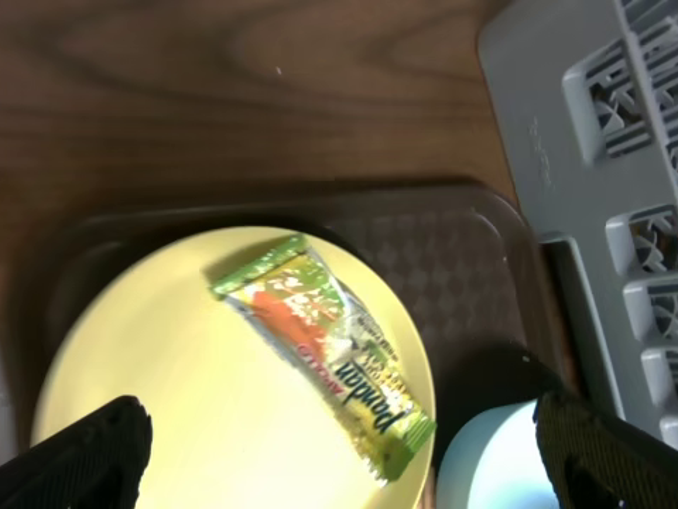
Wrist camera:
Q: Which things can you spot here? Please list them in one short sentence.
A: I can see a wrapped snack, a pale yellow plate, a dark tray, part of a light blue and white object, and a grey plastic crate on a wooden surface.
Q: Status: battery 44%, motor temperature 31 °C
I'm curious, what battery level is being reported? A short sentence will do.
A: The battery level is reported as 44%.
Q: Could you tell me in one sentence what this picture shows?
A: A packaged snack lies on a pale yellow plate in a dark tray on a wooden surface, with a grey slotted crate to the right and dark gripper fingers at the bottom.
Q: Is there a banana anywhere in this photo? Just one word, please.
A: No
Q: Work out how far pixel x=335, y=400 is from the camera's viewpoint. Give it in cm. No need to be exact.
A: 24
Q: Which of pixel x=372, y=48 or the green-yellow snack wrapper at x=322, y=347 is the shorter distance from the camera?
A: green-yellow snack wrapper at x=322, y=347
Q: In this picture, how far from the camera is the round yellow plate at x=165, y=375, in cm? No need to be exact.
A: 22
